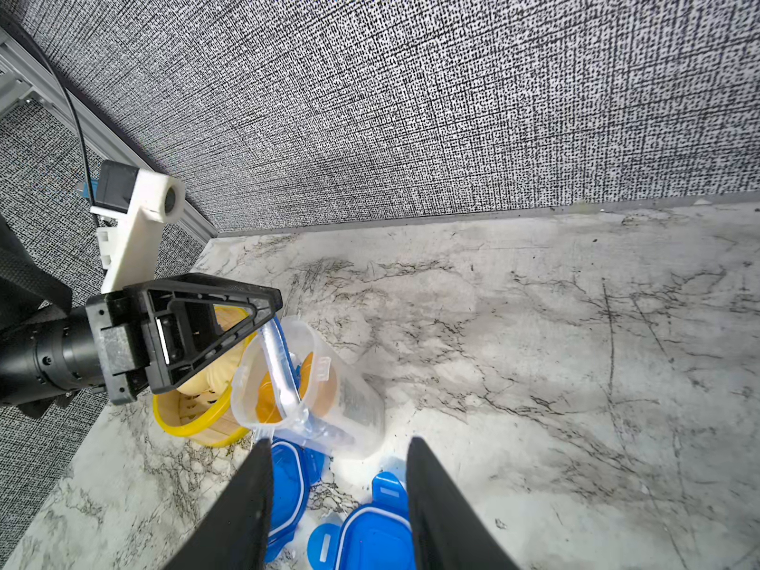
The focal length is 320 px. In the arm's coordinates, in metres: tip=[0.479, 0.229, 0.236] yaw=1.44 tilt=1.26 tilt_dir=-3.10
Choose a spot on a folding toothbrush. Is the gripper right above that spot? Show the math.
Folding toothbrush: pixel (278, 365)
Spot straight below the gripper: (485, 542)
Error right in the picture ≈ -0.087 m
Error up in the picture ≈ 0.081 m
Picture right, in the arm's axes = (cos(yaw), sin(yaw)) = (cos(1.44), sin(1.44)) = (0.130, 0.991)
Picture up, in the arm's axes = (-sin(yaw), cos(yaw)) = (-0.991, 0.130)
Move = error right * picture right + error up * picture up = -0.087 * (0.130, 0.991) + 0.081 * (-0.991, 0.130) = (-0.092, -0.076) m
Target = tip + move = (0.479, 0.229) + (-0.092, -0.076) = (0.387, 0.153) m
Distance to move = sqrt((-0.092)^2 + (-0.076)^2) = 0.119 m
Lined up (within 0.02 m)? 0.119 >= 0.02, so no
